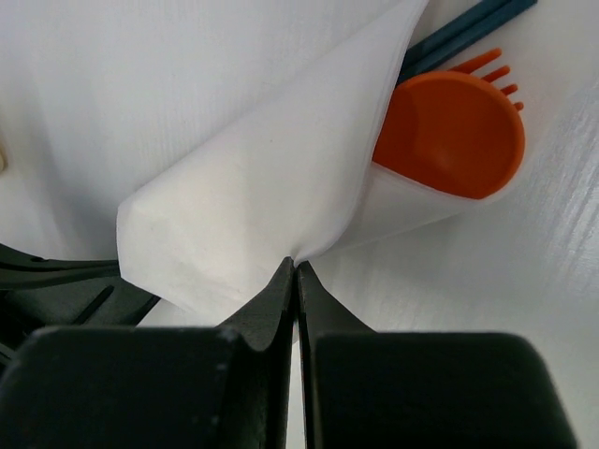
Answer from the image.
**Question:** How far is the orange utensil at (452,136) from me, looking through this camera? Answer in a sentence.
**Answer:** Seen from the camera, the orange utensil at (452,136) lies at a depth of 11.1 centimetres.

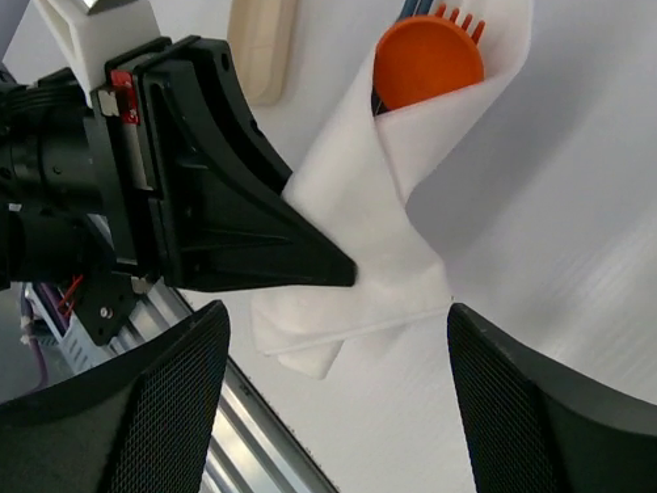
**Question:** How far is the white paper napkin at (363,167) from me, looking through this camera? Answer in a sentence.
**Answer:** Seen from the camera, the white paper napkin at (363,167) lies at a depth of 20.0 centimetres.

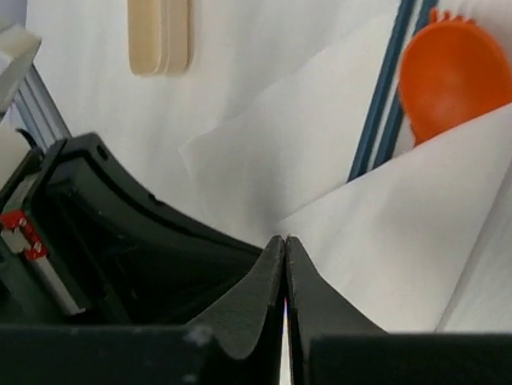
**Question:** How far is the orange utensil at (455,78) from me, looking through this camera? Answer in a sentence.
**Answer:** Seen from the camera, the orange utensil at (455,78) lies at a depth of 15.3 centimetres.

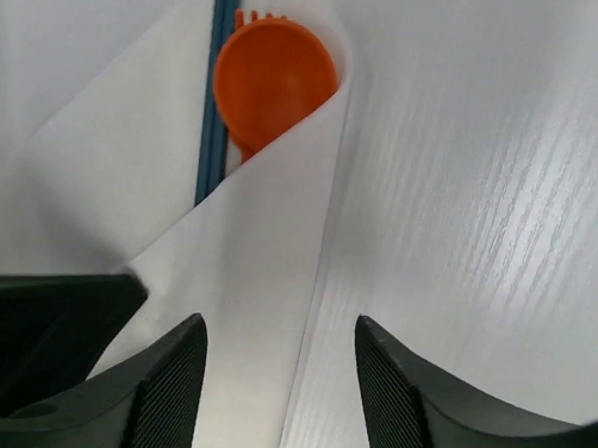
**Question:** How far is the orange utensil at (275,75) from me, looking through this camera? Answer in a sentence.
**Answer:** Seen from the camera, the orange utensil at (275,75) lies at a depth of 15.8 centimetres.

